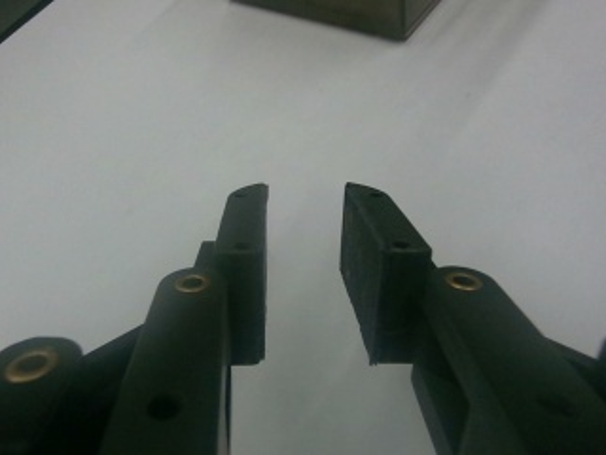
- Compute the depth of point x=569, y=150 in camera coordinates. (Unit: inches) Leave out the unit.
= 6.3
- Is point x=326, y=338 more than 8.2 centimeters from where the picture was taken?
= Yes.
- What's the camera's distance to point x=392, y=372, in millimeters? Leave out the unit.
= 133
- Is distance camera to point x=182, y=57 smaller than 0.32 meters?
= Yes.
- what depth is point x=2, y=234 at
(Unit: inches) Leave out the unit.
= 8.2
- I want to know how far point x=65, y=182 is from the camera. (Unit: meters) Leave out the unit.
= 0.218
